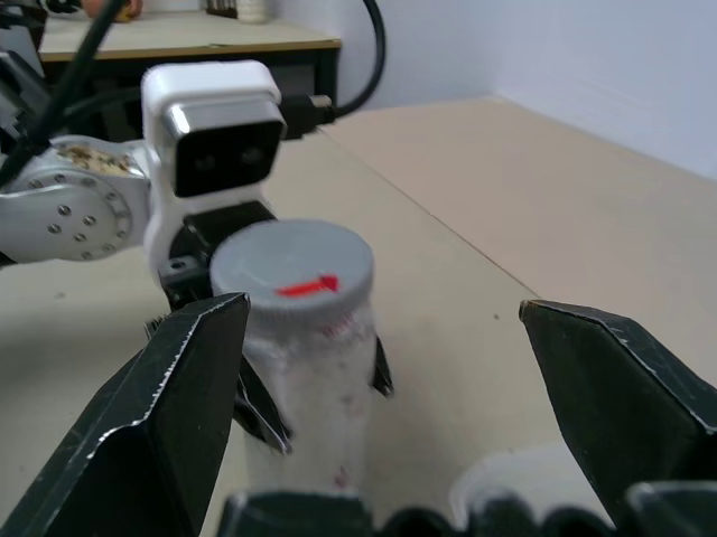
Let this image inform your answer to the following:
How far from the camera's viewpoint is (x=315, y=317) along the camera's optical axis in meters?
0.121

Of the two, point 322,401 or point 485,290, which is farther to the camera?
point 485,290

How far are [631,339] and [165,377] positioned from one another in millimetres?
72

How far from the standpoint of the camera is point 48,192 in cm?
19.6

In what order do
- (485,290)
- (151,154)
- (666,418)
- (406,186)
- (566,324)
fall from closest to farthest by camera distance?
1. (666,418)
2. (566,324)
3. (151,154)
4. (485,290)
5. (406,186)

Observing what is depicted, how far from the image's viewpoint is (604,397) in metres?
0.073

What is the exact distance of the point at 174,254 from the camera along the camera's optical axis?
0.194 meters

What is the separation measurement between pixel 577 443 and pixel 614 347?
23 millimetres

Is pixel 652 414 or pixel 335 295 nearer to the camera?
pixel 652 414

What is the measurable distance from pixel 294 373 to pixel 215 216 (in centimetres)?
9.1

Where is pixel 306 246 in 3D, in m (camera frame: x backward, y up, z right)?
(-0.138, 0.007, -0.015)

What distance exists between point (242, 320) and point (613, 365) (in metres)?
0.072

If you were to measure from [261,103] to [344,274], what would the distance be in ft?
0.244

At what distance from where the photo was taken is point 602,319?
0.249 ft

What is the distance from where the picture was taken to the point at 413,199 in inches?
18.63

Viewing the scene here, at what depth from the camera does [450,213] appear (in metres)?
0.452

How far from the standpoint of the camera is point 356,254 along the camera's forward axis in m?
0.136

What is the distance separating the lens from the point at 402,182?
50.8cm

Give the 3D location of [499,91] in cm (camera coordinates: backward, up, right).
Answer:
(-80.5, 32.4, 26.2)

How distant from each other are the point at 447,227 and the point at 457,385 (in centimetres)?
20.0

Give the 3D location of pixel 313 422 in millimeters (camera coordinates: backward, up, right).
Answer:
(-140, -49, -13)

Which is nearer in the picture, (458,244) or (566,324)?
(566,324)

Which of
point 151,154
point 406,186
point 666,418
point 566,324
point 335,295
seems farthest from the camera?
point 406,186
